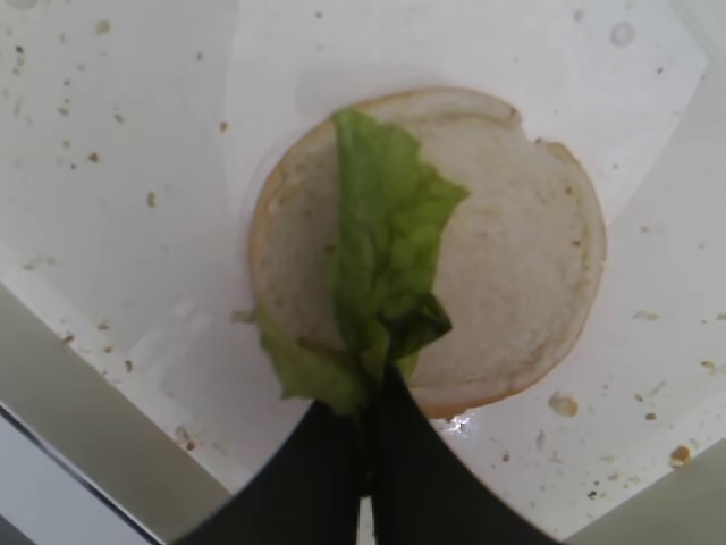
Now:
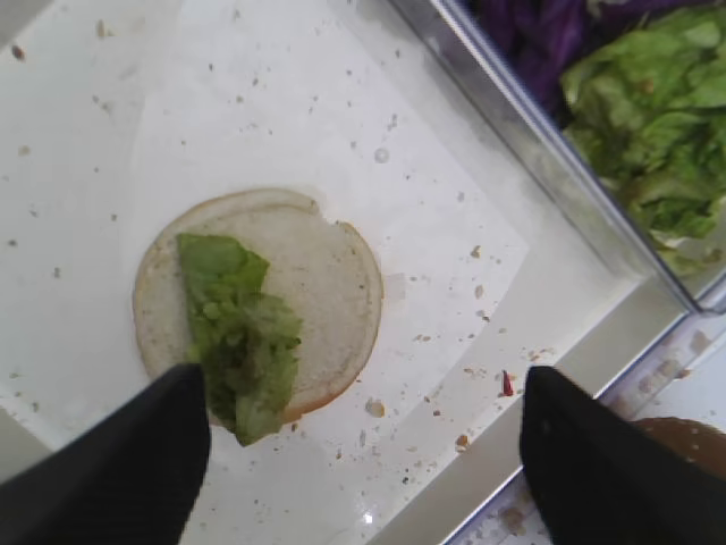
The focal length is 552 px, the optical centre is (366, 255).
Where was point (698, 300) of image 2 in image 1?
out of view
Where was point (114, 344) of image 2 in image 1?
[224, 297]
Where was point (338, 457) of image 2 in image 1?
[505, 459]
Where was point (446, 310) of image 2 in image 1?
[688, 279]
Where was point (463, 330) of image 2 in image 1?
[710, 309]
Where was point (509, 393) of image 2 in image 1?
out of view
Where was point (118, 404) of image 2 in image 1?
[230, 371]
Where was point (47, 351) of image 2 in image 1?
[143, 300]
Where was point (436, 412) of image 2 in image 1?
[649, 415]
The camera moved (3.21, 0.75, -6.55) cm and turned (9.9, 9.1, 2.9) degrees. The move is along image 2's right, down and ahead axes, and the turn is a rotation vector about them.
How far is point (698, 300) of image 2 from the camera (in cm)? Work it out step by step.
Match in image 1: out of view, so can't triangulate
Depth ≈ 19.6 cm
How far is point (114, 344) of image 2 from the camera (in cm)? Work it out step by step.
Match in image 1: (224, 297)
Lens distortion: small
Without the rotation = (224, 297) rotated by (-9.9, -9.1, -2.9) degrees = (124, 411)
Disparity in y = 411 - 344 = 67 px
Pixels from centre = 411 - 255 = 156 px
Depth = (focal length * move down - pixels from centre * move ahead) / disparity = (552 * 0.75 - 156 * (-6.55)) / 67 = (414 - (-1021.8)) / 67 = 1435.8 / 67 = 21.4 cm
